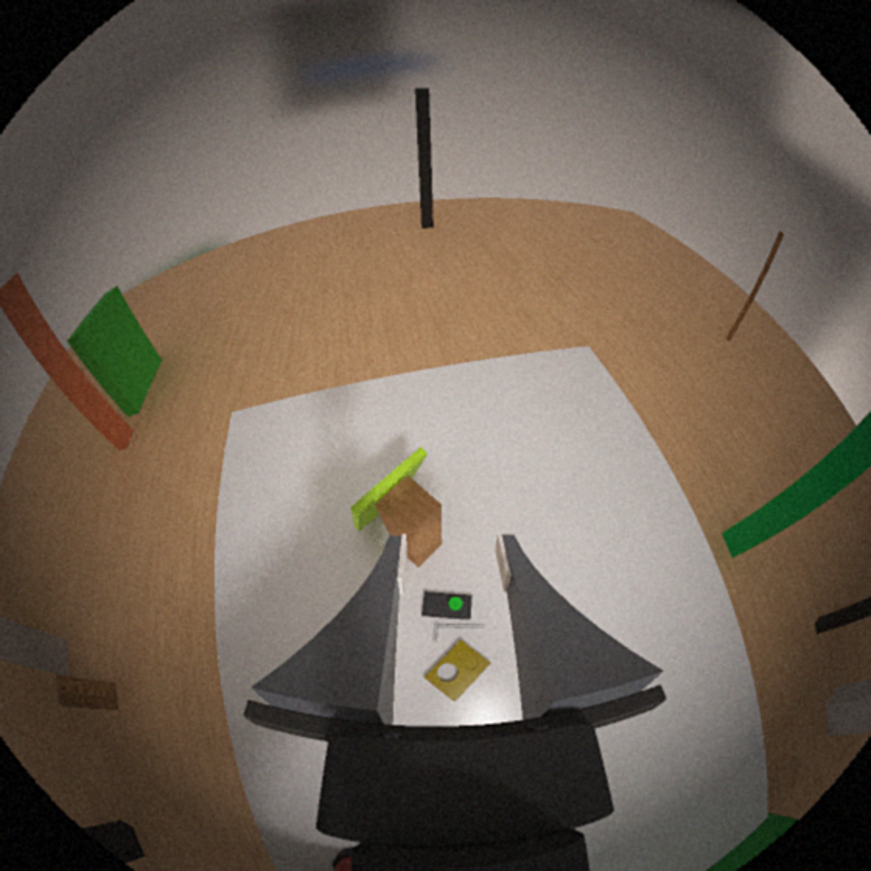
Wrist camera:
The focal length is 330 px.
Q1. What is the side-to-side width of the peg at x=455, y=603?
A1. 1.8 centimetres

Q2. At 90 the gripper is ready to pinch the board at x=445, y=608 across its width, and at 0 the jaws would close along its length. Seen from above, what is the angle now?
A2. 6°

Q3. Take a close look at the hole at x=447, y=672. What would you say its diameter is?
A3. 2.7 centimetres

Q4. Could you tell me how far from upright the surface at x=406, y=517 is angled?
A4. 90°

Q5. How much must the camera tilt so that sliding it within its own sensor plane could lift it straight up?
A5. 55°

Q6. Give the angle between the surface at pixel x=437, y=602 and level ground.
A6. 0°

